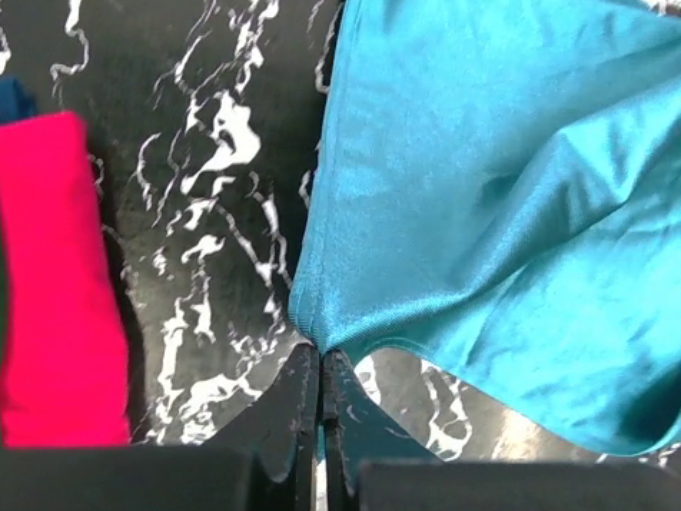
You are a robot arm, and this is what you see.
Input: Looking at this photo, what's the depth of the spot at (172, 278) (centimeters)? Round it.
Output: That's 30 centimeters.
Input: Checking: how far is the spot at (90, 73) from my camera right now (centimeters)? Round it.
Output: Estimated at 29 centimeters.
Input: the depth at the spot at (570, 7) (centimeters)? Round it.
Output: Close to 33 centimeters.
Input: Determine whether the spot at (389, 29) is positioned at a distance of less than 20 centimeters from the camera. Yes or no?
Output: no
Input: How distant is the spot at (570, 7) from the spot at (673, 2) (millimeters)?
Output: Roughly 95 millimeters in a straight line.
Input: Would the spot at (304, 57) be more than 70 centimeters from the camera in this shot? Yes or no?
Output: no
